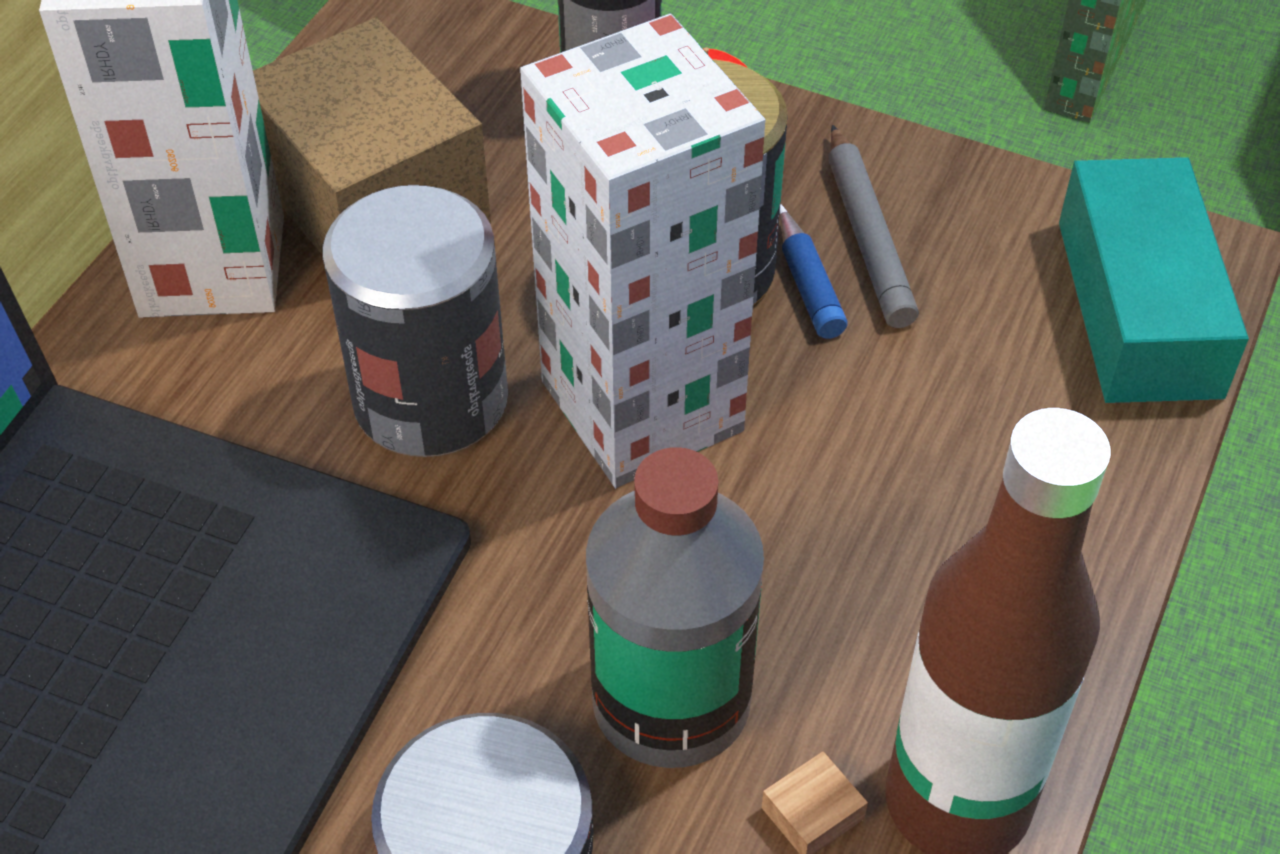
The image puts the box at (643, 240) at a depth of 0.720 m.
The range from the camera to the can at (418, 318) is 0.770 m.
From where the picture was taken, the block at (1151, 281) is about 0.856 m away.
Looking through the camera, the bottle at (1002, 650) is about 0.607 m away.
